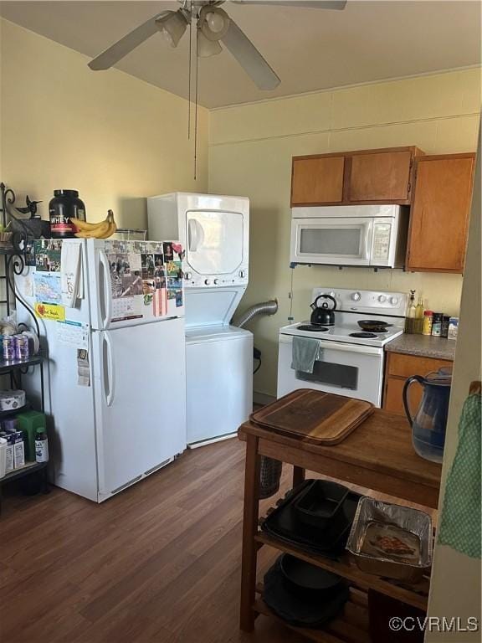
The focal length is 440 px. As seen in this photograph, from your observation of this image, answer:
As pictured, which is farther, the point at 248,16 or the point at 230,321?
the point at 230,321

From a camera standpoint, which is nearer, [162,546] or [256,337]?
[162,546]

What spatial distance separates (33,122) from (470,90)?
2.90 metres

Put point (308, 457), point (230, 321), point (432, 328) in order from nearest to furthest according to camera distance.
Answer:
point (308, 457) → point (432, 328) → point (230, 321)

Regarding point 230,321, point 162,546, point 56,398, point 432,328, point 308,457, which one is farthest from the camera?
point 230,321

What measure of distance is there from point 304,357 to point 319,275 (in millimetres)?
917

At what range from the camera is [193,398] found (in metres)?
3.26

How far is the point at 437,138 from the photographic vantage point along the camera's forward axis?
319cm

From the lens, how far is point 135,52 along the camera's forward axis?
293 cm

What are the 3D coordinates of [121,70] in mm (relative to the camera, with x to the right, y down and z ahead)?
(-876, -1842, 3256)

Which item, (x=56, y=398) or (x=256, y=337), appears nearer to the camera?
(x=56, y=398)

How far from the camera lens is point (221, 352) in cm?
337

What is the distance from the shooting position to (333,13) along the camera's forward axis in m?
2.33

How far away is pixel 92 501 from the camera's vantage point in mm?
2625

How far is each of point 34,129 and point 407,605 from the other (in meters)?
3.12

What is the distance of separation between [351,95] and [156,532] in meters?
3.36

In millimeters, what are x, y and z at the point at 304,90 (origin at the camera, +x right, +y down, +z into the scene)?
(512, -1870, 3594)

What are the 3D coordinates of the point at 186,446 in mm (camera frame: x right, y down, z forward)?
(-406, 927, 3283)

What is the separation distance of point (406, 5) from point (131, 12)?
144 cm

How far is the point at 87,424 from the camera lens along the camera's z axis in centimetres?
258

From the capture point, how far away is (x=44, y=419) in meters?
2.66

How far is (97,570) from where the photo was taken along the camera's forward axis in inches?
82.0

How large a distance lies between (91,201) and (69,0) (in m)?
1.22
